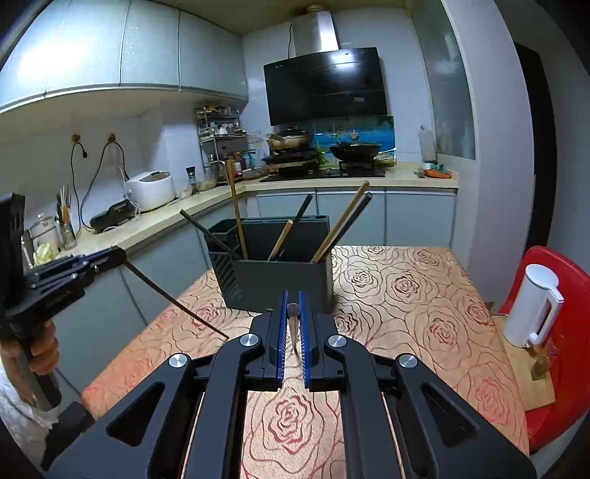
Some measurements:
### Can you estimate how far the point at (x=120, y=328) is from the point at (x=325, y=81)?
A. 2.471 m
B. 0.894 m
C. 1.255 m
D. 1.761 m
D. 1.761 m

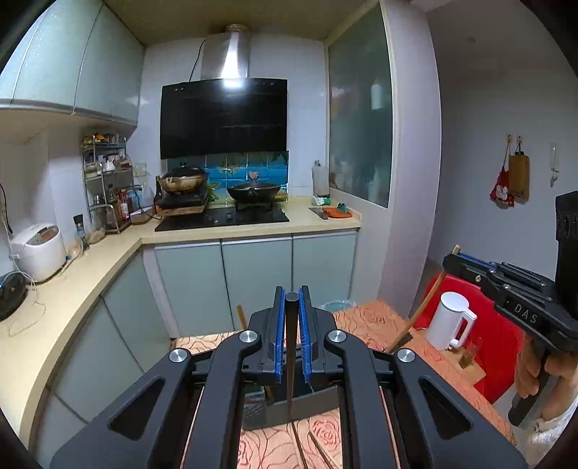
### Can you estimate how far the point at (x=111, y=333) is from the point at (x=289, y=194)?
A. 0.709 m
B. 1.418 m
B. 1.418 m

